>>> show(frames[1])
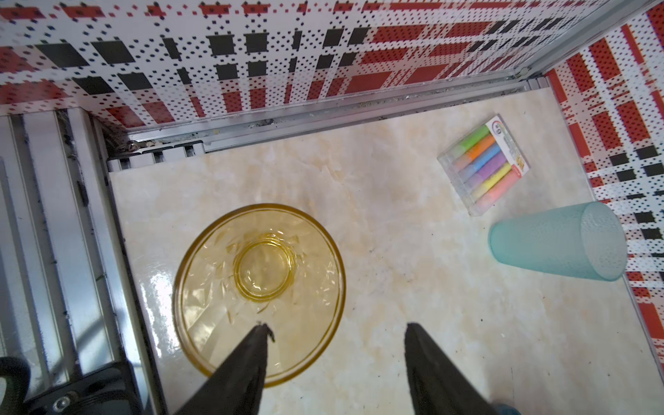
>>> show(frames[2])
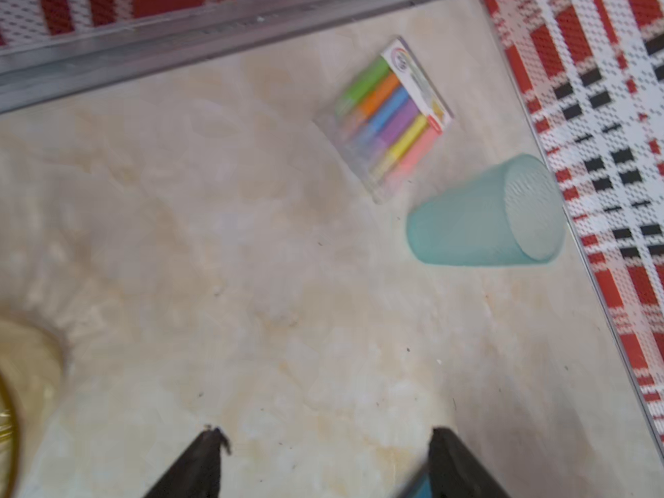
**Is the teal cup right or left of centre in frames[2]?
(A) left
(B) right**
B

